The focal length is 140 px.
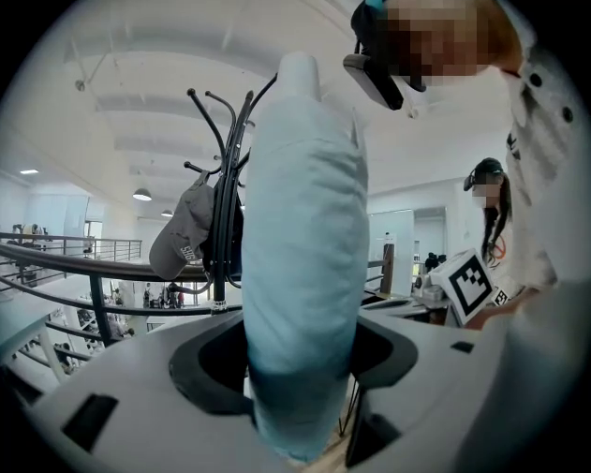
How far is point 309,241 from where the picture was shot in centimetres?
6.2

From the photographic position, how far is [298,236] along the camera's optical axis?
0.205ft

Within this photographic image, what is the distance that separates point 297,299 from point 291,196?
0.155ft

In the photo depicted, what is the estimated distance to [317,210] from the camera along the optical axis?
0.063m

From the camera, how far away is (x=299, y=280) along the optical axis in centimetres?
6.1

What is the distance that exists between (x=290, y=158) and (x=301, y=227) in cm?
3.4

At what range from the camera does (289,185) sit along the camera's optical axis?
6.4cm

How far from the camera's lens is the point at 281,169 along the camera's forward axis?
0.214 ft

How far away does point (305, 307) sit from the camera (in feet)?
0.199

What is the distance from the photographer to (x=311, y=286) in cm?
6.1

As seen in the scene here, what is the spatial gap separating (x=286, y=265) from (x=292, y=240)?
0.012 meters

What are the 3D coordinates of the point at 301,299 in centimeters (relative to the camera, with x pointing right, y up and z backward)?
(0.3, -2.9, -6.1)

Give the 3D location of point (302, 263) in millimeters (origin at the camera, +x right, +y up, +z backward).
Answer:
(3, -12, -62)

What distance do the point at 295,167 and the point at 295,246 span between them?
0.124 feet

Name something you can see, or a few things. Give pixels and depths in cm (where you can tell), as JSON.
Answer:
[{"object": "furled pale-blue umbrella", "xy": [304, 230], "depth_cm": 6.2}, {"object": "black coat stand", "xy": [224, 199]}, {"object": "grey cap", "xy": [184, 239]}]
